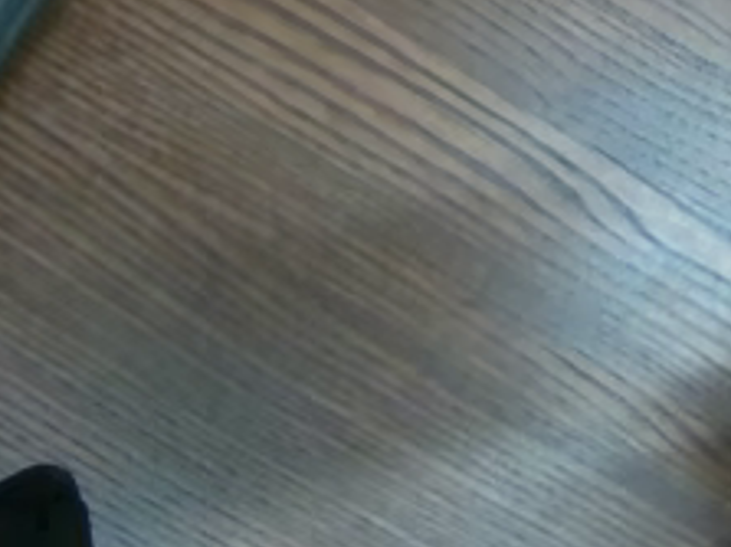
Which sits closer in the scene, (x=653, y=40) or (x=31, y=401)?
(x=653, y=40)

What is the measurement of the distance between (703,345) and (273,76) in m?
0.144

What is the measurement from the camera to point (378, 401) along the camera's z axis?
0.311 metres

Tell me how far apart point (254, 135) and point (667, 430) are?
0.144 metres

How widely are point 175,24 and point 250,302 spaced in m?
0.079

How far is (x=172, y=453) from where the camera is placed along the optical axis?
0.317 meters

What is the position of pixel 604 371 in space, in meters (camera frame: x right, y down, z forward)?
(0.069, 0.029, 0.305)

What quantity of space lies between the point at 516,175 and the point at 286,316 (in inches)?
2.91

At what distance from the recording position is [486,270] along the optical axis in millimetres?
305

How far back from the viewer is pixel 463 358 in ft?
1.010

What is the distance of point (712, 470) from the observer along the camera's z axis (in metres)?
0.306

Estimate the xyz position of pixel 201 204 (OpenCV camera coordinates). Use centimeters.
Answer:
(-4.2, -1.9, 30.9)

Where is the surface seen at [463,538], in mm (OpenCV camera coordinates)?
(29, 75, 313)

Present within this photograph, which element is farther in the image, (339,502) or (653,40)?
(339,502)

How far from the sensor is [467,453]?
0.311m

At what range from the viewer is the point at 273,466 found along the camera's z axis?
0.315m

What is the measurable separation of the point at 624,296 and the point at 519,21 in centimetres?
8.5

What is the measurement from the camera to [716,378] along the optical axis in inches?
11.94

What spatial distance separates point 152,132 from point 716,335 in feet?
0.550

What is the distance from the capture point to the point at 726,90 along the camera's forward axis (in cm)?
29.4
